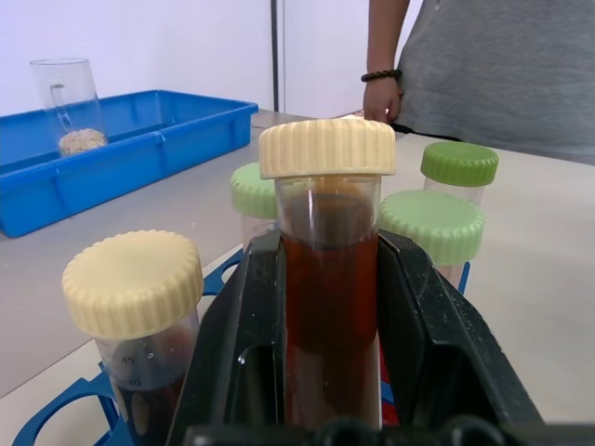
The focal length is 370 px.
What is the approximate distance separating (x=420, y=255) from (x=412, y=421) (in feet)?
0.103

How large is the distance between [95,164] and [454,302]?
37.9cm

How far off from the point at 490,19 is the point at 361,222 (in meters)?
0.640

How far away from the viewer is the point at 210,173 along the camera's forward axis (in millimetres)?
469

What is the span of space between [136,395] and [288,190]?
0.276 feet

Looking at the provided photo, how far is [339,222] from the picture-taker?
79 mm

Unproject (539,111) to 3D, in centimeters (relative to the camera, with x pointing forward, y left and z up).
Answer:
(58.0, -38.5, 17.9)

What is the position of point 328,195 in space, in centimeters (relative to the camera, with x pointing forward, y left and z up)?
(7.8, -0.6, 0.6)

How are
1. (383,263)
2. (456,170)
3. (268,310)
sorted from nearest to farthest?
(268,310), (383,263), (456,170)

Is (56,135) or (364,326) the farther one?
(56,135)

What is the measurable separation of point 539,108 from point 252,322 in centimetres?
67.9

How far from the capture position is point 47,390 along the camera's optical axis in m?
0.192

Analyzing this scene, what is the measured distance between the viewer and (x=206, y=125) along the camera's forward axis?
0.459 metres

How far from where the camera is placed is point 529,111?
0.586 m

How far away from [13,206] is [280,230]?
33.4cm

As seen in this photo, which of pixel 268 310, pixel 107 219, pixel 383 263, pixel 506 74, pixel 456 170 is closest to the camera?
pixel 268 310

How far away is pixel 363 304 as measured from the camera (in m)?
0.083

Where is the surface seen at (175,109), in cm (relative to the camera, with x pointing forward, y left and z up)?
(62.9, 21.1, 19.8)

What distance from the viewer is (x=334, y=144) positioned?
74 millimetres

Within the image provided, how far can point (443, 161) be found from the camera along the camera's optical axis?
173 mm

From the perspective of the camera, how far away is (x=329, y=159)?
0.075 meters

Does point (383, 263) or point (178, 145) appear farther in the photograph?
point (178, 145)

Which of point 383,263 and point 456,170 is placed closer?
point 383,263
